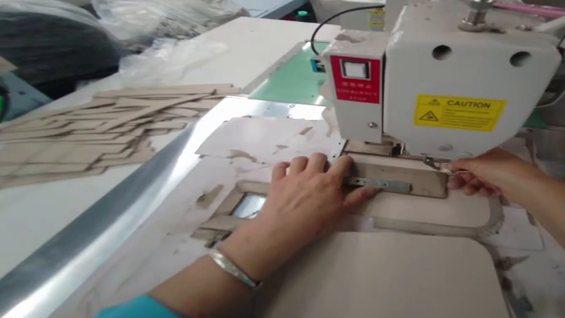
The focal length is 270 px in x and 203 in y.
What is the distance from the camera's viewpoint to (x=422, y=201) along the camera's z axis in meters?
0.308

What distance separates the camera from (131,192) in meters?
0.501

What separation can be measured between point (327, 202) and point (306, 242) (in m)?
0.049

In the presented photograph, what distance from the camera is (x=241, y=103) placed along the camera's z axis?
1.821 ft

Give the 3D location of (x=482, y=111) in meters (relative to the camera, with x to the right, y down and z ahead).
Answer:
(0.138, -0.042, 0.156)

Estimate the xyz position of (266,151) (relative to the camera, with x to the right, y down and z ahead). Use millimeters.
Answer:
(-20, -16, 436)

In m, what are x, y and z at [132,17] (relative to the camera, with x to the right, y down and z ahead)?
(-0.428, -0.563, 0.915)

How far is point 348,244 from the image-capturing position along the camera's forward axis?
284 millimetres

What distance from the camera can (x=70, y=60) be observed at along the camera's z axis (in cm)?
84.4

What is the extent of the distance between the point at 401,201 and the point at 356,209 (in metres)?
0.056

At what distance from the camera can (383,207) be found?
322 mm

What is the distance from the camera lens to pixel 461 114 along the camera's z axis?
166mm

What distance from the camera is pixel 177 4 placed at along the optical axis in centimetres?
96.1

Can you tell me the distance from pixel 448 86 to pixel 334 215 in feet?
0.680

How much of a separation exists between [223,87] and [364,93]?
495 mm

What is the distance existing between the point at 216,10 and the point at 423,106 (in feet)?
3.697

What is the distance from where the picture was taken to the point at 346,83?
191 millimetres
